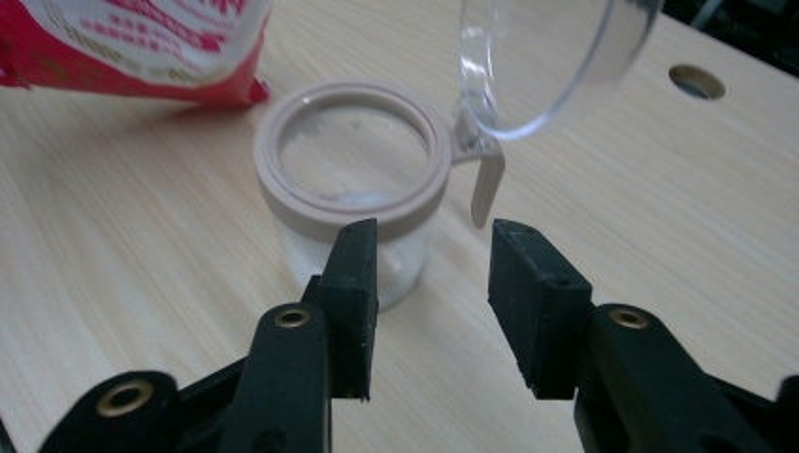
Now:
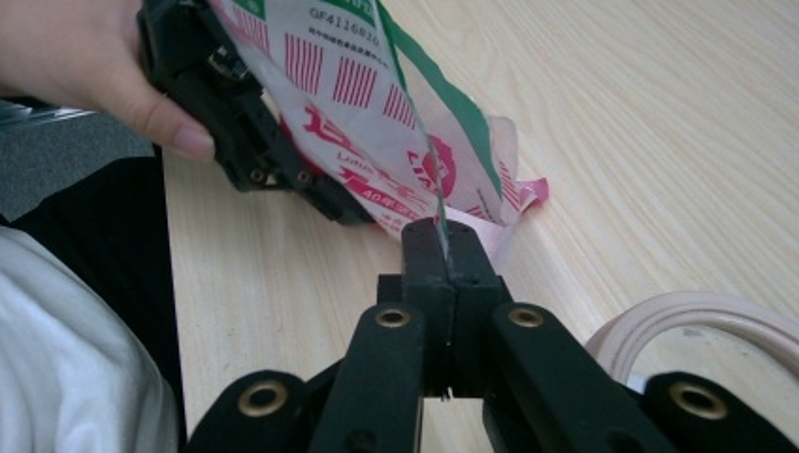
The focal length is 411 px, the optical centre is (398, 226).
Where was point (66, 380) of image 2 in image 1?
out of view
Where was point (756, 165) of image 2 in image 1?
[442, 48]
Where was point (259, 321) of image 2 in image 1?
[40, 261]
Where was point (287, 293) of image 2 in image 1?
[66, 231]
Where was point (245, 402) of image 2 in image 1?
on the gripper
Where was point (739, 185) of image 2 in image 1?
[432, 63]
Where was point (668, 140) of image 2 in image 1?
[379, 44]
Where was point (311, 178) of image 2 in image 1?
moved
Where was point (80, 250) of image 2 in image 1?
out of view
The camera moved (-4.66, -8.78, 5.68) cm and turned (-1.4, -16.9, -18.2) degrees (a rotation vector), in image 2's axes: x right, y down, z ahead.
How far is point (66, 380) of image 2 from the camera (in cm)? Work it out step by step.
Match in image 1: out of view, so can't triangulate
Depth by eye ≈ 22.5 cm
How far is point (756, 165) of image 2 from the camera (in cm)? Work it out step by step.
Match in image 1: (442, 48)
Lens distortion: small
With the camera's turn undone = (442, 48) rotated by (1.4, 16.9, 18.2) degrees = (636, 63)
Parallax in x = 636 - 756 = -120 px
Pixels from centre = 636 - 398 = 238 px
Depth = (focal length * move right - pixels from centre * move ahead) / parallax = (411 * (-4.66) - 238 * 5.68) / (-120) = (-1915.26 - 1351.84) / (-120) = -3267.1 / (-120) = 27.2 cm
